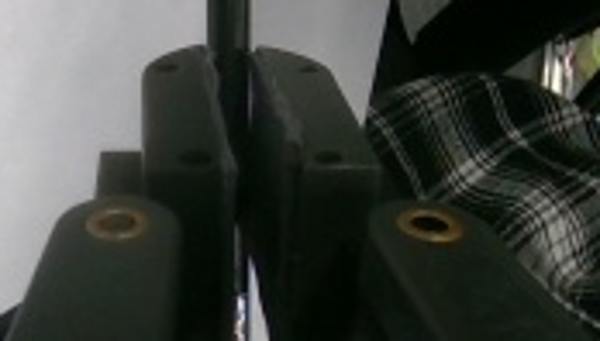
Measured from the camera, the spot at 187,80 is 0.09 metres away.
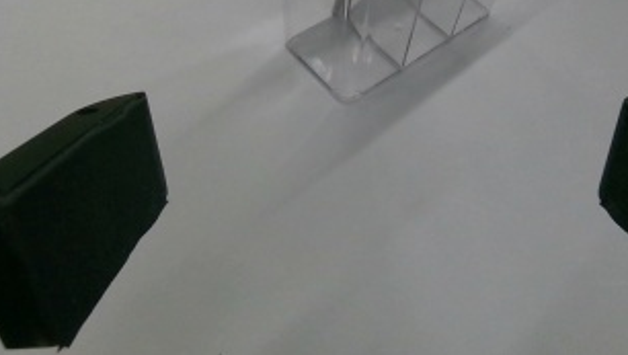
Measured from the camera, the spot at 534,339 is 0.19 metres away.
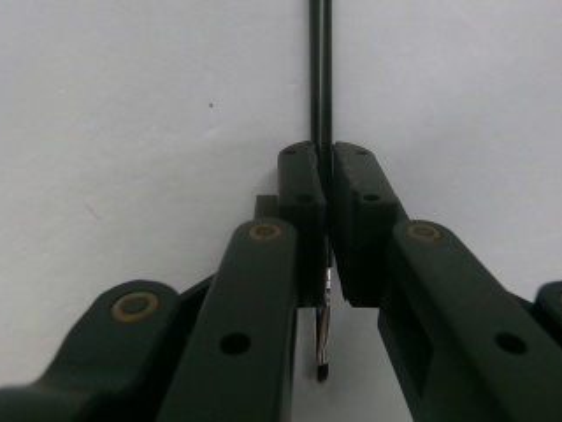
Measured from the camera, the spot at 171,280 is 0.11 metres away.
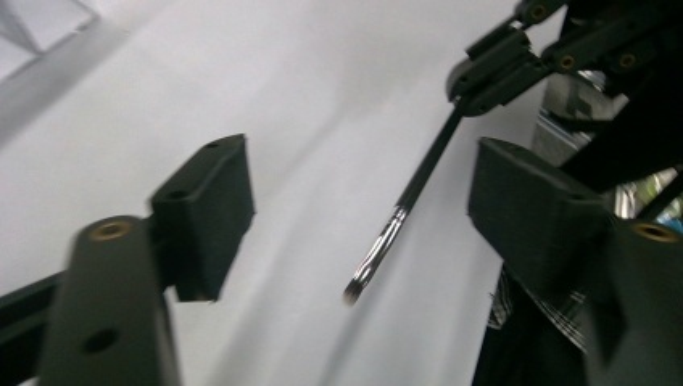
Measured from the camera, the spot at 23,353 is 0.06 metres away.
